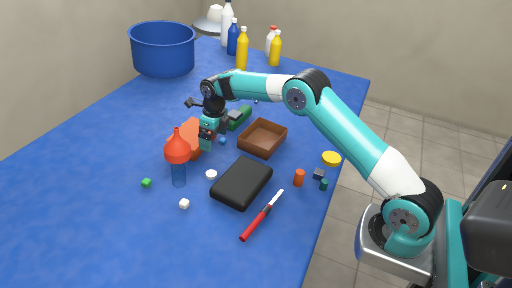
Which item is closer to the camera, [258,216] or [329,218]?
[258,216]

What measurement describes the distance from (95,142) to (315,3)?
239.5 cm

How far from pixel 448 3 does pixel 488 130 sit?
1.19 m

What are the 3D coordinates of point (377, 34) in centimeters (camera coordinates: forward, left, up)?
(298.6, -104.4, 94.1)

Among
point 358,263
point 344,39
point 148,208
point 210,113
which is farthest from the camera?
point 344,39

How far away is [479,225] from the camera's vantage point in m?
0.38

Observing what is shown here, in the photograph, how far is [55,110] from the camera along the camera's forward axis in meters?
2.23

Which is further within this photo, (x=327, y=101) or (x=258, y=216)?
(x=258, y=216)

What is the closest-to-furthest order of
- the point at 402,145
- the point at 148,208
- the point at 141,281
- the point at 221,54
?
the point at 141,281 < the point at 148,208 < the point at 221,54 < the point at 402,145

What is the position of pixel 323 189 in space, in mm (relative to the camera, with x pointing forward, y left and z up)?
(1237, -240, -162)

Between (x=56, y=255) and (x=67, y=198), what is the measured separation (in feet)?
0.69

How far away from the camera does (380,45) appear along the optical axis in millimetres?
3026

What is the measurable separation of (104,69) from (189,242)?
1937 mm

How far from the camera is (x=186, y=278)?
0.93m

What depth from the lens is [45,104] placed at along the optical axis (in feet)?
7.04

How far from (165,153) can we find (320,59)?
2541mm

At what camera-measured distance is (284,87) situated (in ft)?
2.62

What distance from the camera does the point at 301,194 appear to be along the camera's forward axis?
1.22m

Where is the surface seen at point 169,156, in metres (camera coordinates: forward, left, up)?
(1.074, 0.267, -0.039)

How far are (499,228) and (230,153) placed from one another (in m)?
1.05

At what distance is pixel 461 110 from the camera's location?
306.1 cm

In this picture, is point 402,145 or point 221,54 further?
point 402,145

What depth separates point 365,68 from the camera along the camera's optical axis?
10.458 feet
